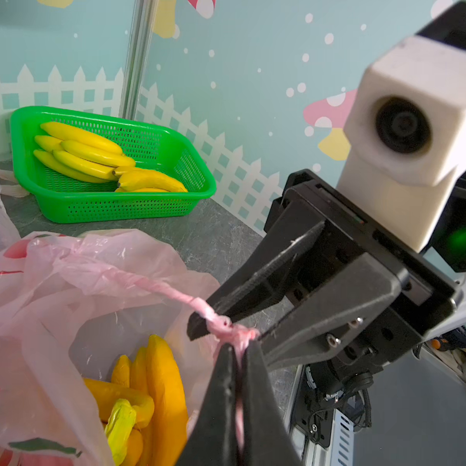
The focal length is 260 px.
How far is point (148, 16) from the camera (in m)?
0.67
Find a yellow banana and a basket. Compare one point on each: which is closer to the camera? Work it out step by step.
Yellow banana: at (60, 130), depth ~ 53.7 cm
Basket: at (73, 201), depth ~ 45.1 cm
Depths: 45.1 < 53.7
Closer: basket
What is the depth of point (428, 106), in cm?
7.1
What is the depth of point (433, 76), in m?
0.07
